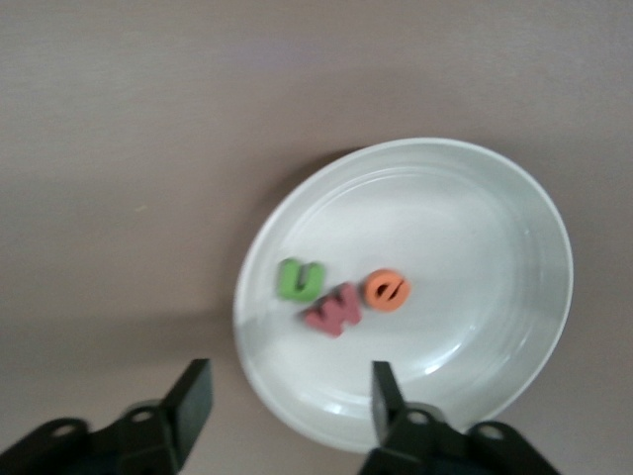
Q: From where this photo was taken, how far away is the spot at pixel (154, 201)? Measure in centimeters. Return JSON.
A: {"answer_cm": 21.2}
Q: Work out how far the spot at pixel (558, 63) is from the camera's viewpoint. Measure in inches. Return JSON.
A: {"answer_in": 8.4}
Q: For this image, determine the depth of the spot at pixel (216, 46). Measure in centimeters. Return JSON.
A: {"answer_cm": 19.3}
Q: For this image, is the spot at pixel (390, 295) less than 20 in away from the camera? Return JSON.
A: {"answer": true}
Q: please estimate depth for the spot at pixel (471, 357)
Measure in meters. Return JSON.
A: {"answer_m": 0.256}
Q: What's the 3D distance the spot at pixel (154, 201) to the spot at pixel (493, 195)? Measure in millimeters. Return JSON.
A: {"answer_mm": 191}
